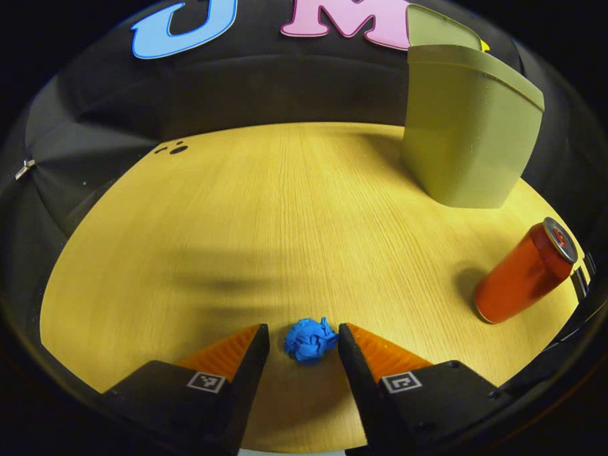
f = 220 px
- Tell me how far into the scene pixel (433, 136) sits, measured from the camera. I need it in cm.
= 24
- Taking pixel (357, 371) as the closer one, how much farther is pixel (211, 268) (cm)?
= 11
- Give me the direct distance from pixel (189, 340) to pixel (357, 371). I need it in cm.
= 14
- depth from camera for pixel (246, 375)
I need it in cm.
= 8
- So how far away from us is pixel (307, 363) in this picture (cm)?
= 12
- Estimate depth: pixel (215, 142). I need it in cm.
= 46
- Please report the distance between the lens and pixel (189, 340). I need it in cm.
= 14
